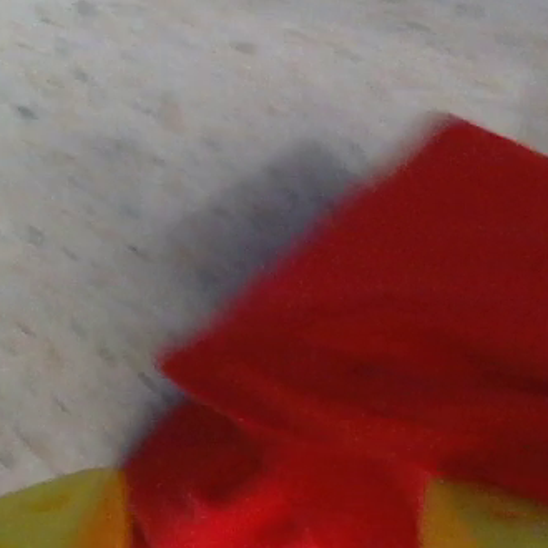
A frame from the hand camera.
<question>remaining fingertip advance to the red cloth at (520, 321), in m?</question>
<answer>0.015 metres</answer>
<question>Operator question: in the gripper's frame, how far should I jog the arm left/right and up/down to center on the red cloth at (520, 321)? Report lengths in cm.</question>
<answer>3.7 centimetres to the right / 2.3 centimetres up</answer>
